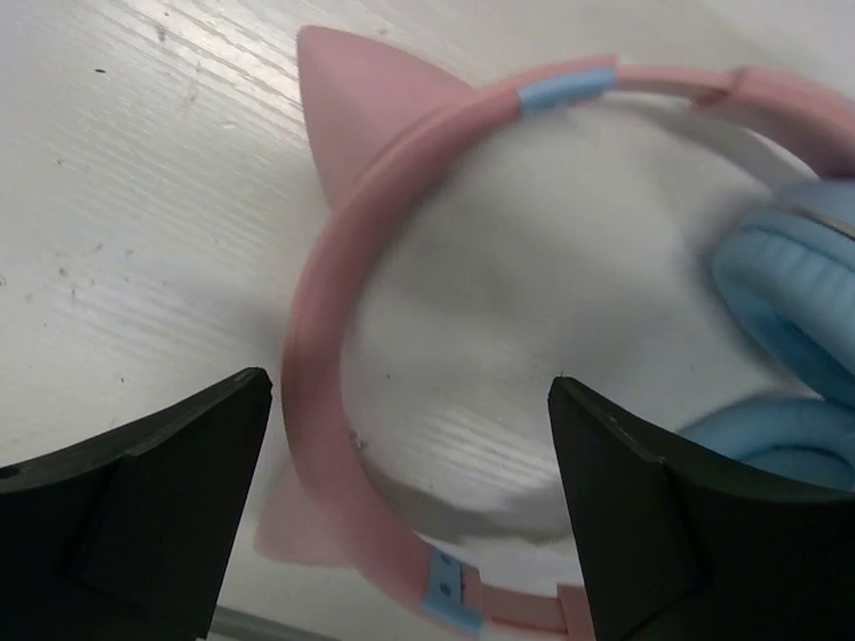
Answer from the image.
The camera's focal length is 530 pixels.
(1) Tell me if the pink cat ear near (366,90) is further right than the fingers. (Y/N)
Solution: N
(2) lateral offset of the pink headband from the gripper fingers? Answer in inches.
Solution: 0.2 in to the left
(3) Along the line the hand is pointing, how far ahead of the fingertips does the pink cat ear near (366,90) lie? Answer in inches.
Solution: 2.4 in
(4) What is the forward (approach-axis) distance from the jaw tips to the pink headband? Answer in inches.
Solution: 2.1 in
